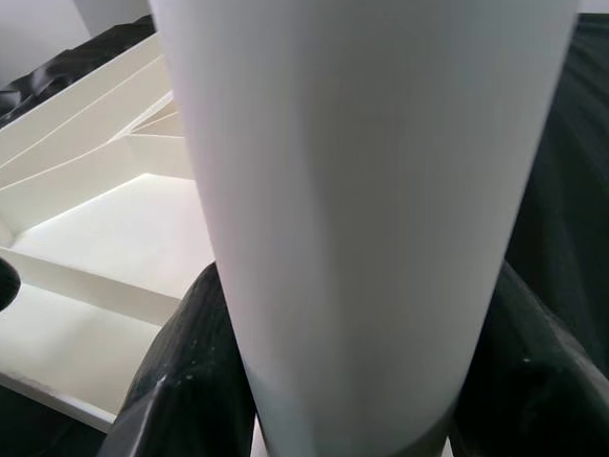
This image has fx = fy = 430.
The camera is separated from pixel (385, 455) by 61 mm.
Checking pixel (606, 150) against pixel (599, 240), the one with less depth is pixel (599, 240).
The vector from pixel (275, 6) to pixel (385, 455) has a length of 60 mm.
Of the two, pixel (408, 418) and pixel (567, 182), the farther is pixel (567, 182).
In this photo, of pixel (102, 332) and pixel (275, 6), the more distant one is pixel (102, 332).
